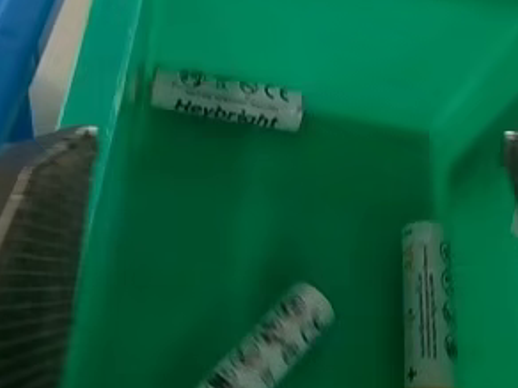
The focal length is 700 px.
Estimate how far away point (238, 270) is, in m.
0.200
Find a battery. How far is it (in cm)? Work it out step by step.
Location: (256, 367)
Edges: (235, 347), (276, 384)
Span in pixels = sqrt((276 - 235)^2 + (384 - 347)^2) = 55 px
Actual span ≈ 1.4 cm
Depth = focal length * actual span / span in pixels = 700 * 1.4 / 55 = 17.8 cm
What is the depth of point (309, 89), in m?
0.222
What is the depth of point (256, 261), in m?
0.202
